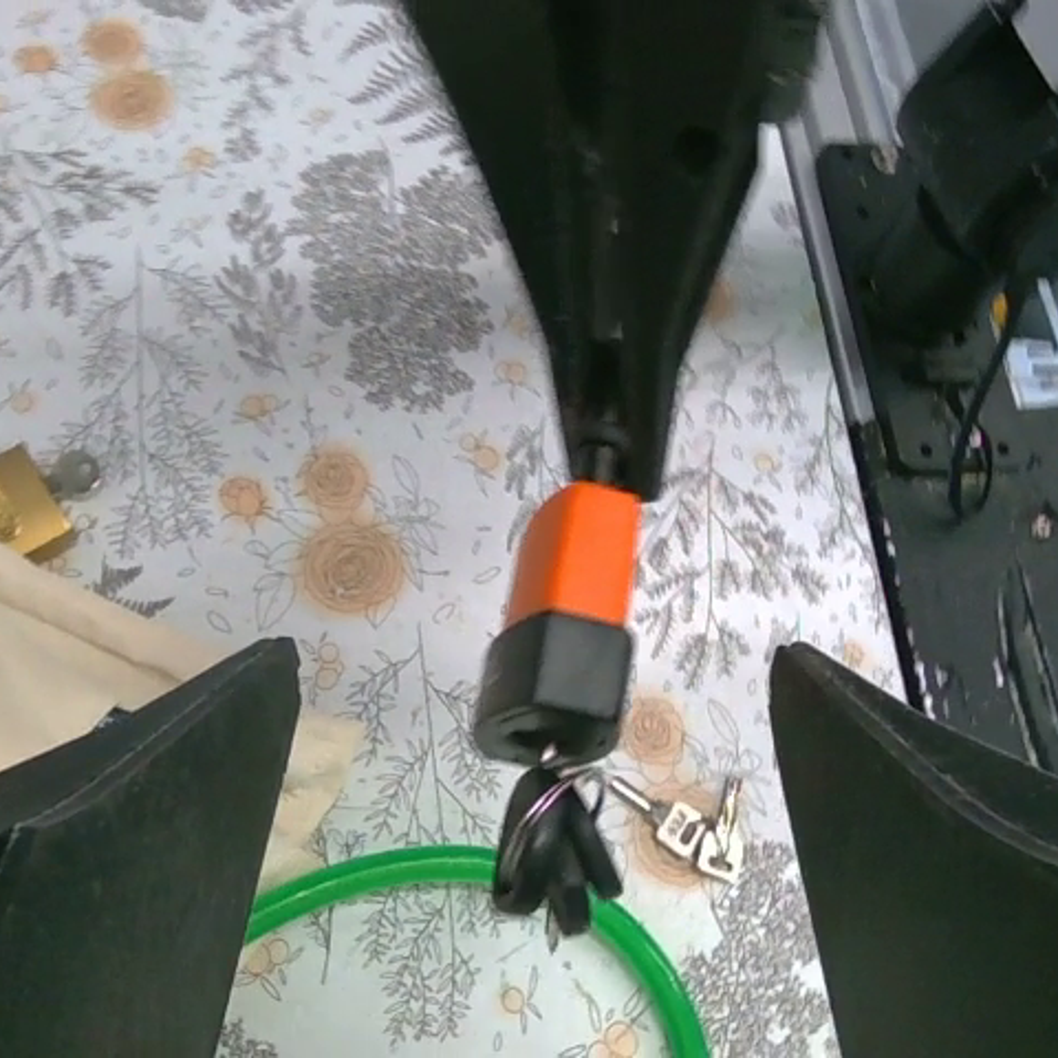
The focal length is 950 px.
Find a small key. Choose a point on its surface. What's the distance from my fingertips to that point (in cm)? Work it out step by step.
Where the fingertips would meet: at (535, 658), depth ≈ 14.9 cm
Small key: at (677, 821), depth ≈ 37.5 cm
Ahead = object depth - fingertip depth = 37.5 - 14.9 = 22.6 cm
Right of the fingertips ≈ 5.3 cm
Down from the fingertips ≈ 9.3 cm
Straight-line distance = sqrt(ahead^2 + right^2 + down^2) = sqrt(22.6^2 + 5.3^2 + 9.3^2) = 25.0 cm
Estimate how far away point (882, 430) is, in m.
0.454
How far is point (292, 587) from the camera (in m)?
0.393
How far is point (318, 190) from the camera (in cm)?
47.2
